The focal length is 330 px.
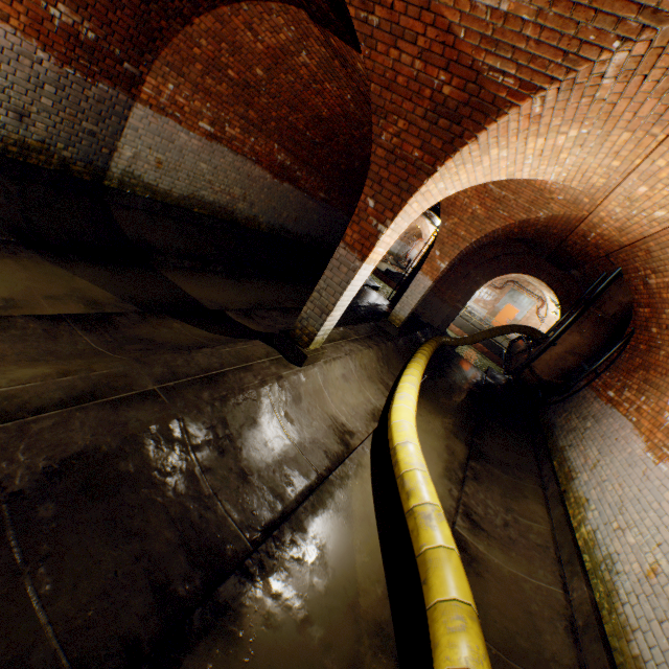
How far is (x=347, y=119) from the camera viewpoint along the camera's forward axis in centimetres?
859

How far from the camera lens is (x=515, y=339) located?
14484 mm

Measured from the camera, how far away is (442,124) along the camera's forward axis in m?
3.53

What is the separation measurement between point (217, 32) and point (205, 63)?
557 millimetres

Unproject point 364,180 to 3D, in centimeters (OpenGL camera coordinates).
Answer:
(109, 564, -1224)

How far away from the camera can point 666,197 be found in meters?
3.78

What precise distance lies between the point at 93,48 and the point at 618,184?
7619 mm

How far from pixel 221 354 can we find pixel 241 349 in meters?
0.40

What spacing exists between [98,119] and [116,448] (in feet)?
19.0

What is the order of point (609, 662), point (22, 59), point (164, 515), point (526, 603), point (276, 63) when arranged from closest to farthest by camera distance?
point (164, 515)
point (609, 662)
point (526, 603)
point (22, 59)
point (276, 63)

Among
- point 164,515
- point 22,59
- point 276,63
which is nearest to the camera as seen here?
point 164,515

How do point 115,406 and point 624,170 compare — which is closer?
point 115,406

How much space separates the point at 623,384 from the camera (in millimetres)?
6770

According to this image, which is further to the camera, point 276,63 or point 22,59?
point 276,63

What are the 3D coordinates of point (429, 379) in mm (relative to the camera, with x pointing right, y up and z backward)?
(2709, -1302, -9578)

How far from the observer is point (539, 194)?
20.8 feet

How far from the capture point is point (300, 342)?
5148mm

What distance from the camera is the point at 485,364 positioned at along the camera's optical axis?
24828 millimetres

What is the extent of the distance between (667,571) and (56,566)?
528cm

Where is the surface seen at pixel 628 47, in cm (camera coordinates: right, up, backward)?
(200, 195, -228)

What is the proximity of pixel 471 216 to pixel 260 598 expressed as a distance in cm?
818

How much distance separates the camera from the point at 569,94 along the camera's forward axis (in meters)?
2.84

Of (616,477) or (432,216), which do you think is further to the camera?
(432,216)
